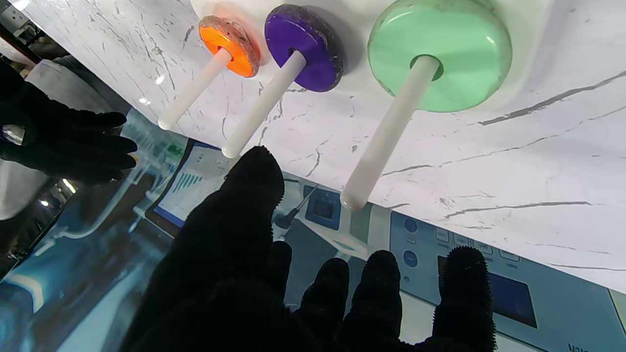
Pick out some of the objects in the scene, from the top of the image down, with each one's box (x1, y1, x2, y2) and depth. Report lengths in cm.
1. green ring: [368, 0, 512, 112]; 10.0 cm
2. white peg board: [191, 0, 555, 110]; 10.5 cm
3. purple ring: [265, 4, 343, 92]; 14.1 cm
4. orange ring: [199, 16, 260, 78]; 18.0 cm

